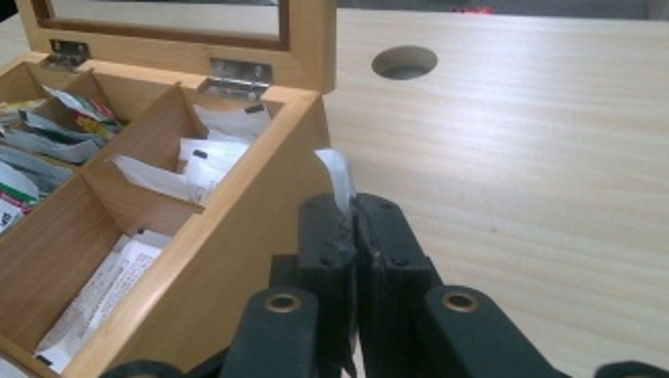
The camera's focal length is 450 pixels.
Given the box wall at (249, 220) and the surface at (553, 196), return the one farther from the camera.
The surface at (553, 196)
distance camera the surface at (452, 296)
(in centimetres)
7.3 centimetres
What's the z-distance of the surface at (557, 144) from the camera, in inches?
10.6 inches
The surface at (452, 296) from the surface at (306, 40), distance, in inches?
6.1 inches
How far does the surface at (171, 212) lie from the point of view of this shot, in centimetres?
17.4 centimetres
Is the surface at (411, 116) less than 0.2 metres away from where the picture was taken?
No
